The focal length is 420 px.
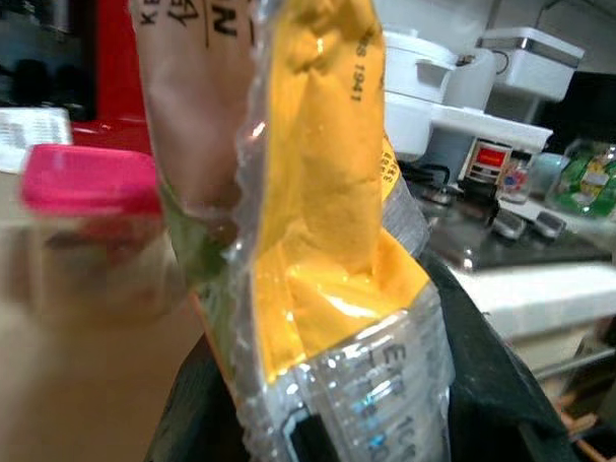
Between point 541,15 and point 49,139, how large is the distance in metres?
1.185

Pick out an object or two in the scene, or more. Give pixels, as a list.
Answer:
- pink-lidded tub [82,183]
- bag [318,193]

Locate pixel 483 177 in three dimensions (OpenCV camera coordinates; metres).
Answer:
(0.335, -0.102, 0.790)

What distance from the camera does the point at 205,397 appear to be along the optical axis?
0.062 meters

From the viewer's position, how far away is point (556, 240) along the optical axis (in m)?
0.528

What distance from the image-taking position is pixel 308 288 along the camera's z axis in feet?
0.192

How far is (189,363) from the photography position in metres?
0.070

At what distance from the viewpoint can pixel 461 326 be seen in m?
0.065

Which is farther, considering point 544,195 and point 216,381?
point 544,195

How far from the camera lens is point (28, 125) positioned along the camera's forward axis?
0.353 meters

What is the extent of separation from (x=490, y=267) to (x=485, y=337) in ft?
1.286

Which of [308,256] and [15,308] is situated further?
[15,308]

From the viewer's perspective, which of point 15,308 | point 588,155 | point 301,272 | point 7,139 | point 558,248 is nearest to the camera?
point 301,272

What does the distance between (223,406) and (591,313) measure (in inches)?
20.07

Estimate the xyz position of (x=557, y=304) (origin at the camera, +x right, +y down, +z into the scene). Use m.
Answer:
(0.249, 0.073, 0.412)

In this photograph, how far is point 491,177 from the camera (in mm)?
781

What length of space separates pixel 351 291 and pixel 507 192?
0.854 meters

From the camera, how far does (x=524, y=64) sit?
0.837m
